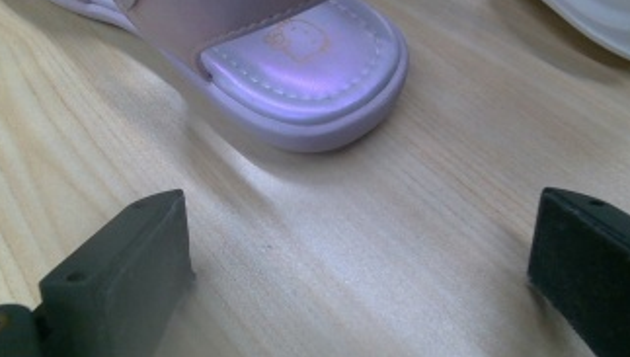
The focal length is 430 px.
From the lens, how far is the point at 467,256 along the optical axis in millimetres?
102

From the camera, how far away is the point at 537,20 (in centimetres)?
14.2

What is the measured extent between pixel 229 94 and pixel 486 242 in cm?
7.6

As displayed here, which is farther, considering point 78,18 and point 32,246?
point 78,18

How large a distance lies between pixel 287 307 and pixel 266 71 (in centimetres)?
6.1

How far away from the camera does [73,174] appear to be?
118 millimetres

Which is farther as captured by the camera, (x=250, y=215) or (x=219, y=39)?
(x=250, y=215)

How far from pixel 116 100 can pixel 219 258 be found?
6.3 cm

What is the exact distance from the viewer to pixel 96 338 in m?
0.06

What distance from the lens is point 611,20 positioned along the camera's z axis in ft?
0.39

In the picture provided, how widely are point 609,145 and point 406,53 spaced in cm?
6.2

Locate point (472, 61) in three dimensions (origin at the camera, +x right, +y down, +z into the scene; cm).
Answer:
(5.0, -3.7, 13.4)

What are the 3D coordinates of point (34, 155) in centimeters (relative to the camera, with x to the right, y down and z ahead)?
(-8.0, -0.7, 12.1)

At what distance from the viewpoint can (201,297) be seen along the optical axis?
9.9 cm

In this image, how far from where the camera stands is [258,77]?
0.373 feet

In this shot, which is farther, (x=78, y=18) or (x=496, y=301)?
(x=78, y=18)

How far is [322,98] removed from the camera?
0.11 meters

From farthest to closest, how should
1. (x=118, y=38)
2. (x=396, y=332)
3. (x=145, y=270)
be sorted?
1. (x=118, y=38)
2. (x=396, y=332)
3. (x=145, y=270)

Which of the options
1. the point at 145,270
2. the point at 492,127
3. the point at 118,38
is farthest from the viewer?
the point at 118,38

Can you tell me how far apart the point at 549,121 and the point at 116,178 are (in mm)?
123

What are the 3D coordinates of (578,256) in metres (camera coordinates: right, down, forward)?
(0.046, 0.014, 0.073)

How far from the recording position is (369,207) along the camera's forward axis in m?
0.11

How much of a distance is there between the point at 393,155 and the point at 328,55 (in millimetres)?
33
